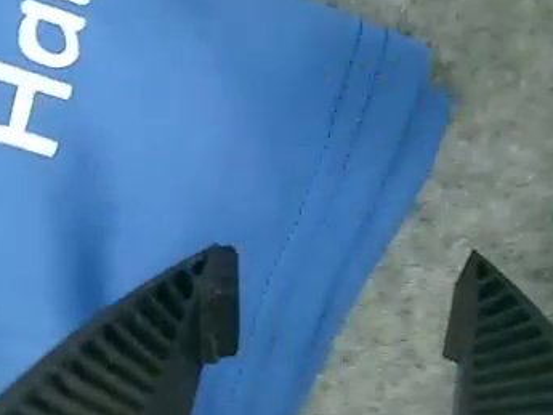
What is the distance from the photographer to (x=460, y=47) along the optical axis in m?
0.174

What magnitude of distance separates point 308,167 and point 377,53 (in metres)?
0.031

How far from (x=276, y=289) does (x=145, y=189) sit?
1.60 inches

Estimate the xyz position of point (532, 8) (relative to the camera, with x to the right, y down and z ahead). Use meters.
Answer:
(0.062, -0.048, 0.172)

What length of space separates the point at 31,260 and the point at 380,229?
0.084 metres

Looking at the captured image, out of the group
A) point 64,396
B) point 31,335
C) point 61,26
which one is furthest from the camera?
point 31,335

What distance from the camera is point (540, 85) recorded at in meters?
0.178

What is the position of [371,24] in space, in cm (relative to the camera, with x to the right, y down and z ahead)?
(2.2, -4.2, 16.3)

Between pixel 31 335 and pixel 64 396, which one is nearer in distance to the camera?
pixel 64 396

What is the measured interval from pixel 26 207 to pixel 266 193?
56mm

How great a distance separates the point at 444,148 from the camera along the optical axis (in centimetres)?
18.2

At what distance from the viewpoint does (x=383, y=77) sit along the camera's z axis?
166 mm

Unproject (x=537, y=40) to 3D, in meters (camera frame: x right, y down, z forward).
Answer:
(0.064, -0.041, 0.174)

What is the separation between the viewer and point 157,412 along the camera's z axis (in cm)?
10.0

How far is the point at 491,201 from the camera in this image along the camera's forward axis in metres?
0.187

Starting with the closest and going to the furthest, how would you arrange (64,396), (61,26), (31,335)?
1. (64,396)
2. (61,26)
3. (31,335)

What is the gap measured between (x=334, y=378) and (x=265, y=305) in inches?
1.41

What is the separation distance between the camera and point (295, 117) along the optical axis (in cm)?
16.7

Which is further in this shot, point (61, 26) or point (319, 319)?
point (319, 319)

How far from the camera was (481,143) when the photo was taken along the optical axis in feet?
0.597

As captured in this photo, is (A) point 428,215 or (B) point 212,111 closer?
(B) point 212,111

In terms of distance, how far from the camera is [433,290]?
194 millimetres

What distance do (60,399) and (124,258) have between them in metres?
0.083
